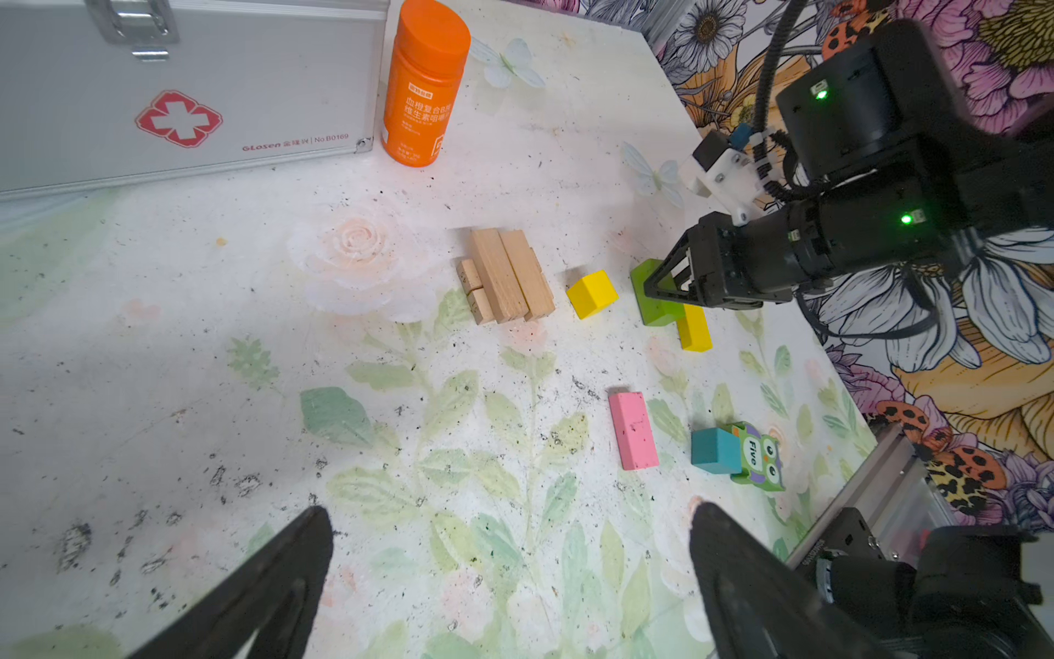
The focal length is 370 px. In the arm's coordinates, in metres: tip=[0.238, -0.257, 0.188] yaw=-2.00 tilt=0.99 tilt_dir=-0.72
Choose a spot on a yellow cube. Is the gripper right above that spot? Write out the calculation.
Yellow cube: pixel (590, 294)
Where the gripper would land: (400, 523)
Gap right in the picture: about 0.142 m
Gap up in the picture: about 0.173 m
Picture right, in the arm's axes = (cos(yaw), sin(yaw)) = (cos(-2.00), sin(-2.00)) = (-0.416, -0.909)
Picture up, in the arm's axes = (-sin(yaw), cos(yaw)) = (0.909, -0.416)
Move = gap right * picture right + gap up * picture up = 0.142 * (-0.416, -0.909) + 0.173 * (0.909, -0.416) = (0.098, -0.201) m
Goal = tip + move = (0.238, -0.257) + (0.098, -0.201) = (0.336, -0.458) m
Length of the move = sqrt(0.098^2 + (-0.201)^2) = 0.224 m
Lined up (within 0.02 m)? 0.224 >= 0.02, so no
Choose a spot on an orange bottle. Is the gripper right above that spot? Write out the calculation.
Orange bottle: pixel (433, 39)
Where the gripper would land: (400, 523)
Gap right in the picture: about -0.032 m (as if seen from straight overhead; perspective puts the point's pixel right of the landing spot)
Gap up in the picture: about 0.277 m
Picture right, in the arm's axes = (cos(yaw), sin(yaw)) = (cos(-2.00), sin(-2.00)) = (-0.416, -0.909)
Picture up, in the arm's axes = (-sin(yaw), cos(yaw)) = (0.909, -0.416)
Move = gap right * picture right + gap up * picture up = -0.032 * (-0.416, -0.909) + 0.277 * (0.909, -0.416) = (0.265, -0.086) m
Goal = tip + move = (0.238, -0.257) + (0.265, -0.086) = (0.503, -0.343) m
Length of the move = sqrt(0.265^2 + (-0.086)^2) = 0.279 m
Lined up (within 0.02 m)? 0.279 >= 0.02, so no
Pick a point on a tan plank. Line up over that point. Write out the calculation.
Tan plank: pixel (485, 239)
Where the gripper would land: (400, 523)
Gap right in the picture: about 0.038 m
Gap up in the picture: about 0.199 m
Picture right, in the arm's axes = (cos(yaw), sin(yaw)) = (cos(-2.00), sin(-2.00)) = (-0.416, -0.909)
Picture up, in the arm's axes = (-sin(yaw), cos(yaw)) = (0.909, -0.416)
Move = gap right * picture right + gap up * picture up = 0.038 * (-0.416, -0.909) + 0.199 * (0.909, -0.416) = (0.165, -0.117) m
Goal = tip + move = (0.238, -0.257) + (0.165, -0.117) = (0.403, -0.374) m
Length of the move = sqrt(0.165^2 + (-0.117)^2) = 0.202 m
Lined up already (within 0.02 m)? 0.202 >= 0.02, so no
